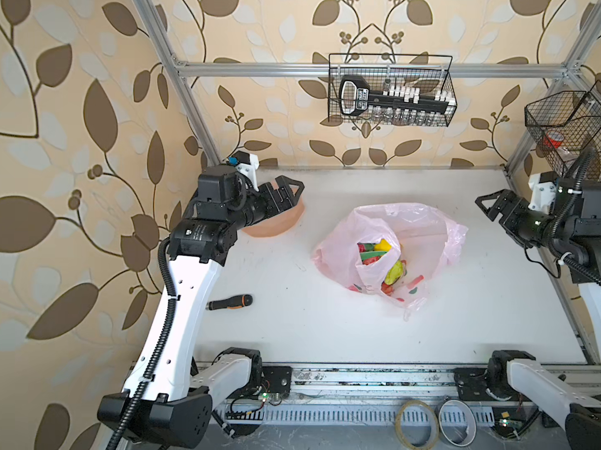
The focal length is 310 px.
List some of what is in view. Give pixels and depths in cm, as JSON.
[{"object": "red capped plastic bottle", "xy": [555, 137], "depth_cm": 89.3}, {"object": "black socket tool set", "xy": [426, 109], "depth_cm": 86.6}]
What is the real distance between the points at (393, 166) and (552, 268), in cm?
65.1
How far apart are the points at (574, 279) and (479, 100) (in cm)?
74.0
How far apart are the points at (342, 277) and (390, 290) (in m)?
0.193
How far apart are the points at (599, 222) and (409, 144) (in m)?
0.766
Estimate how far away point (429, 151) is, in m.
1.199
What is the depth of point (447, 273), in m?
0.937
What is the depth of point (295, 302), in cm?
121.1
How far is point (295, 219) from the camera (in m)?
1.014
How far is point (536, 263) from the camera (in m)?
0.551
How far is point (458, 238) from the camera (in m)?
0.680
